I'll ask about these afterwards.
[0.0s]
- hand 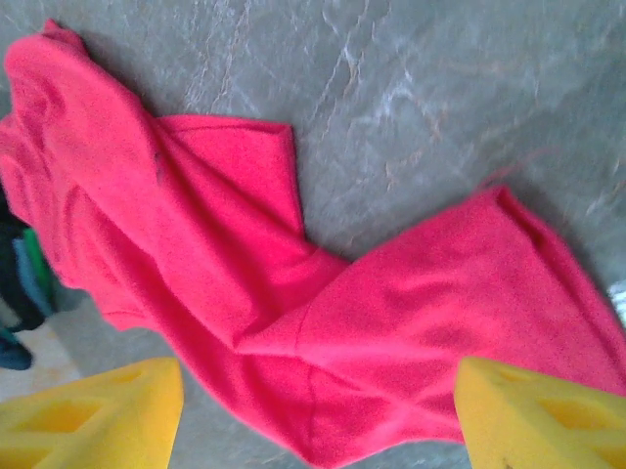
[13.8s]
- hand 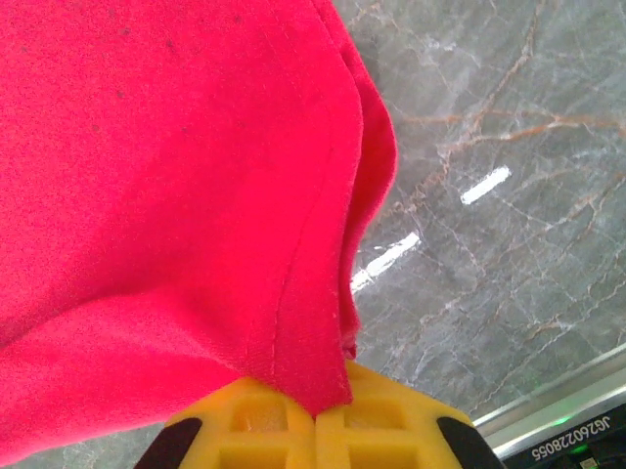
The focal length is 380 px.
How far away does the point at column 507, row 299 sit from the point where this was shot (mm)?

The depth is 177 mm.

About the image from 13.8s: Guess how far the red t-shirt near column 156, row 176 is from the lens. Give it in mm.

That's 161 mm.

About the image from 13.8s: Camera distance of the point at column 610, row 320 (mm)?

The point at column 610, row 320 sits about 179 mm away.

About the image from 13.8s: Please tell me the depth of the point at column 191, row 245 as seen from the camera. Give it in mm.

Maybe 169 mm.

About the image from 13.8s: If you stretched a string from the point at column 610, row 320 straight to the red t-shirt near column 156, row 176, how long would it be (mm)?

The distance is about 217 mm.

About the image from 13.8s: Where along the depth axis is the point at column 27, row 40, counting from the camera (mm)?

Looks like 141 mm.

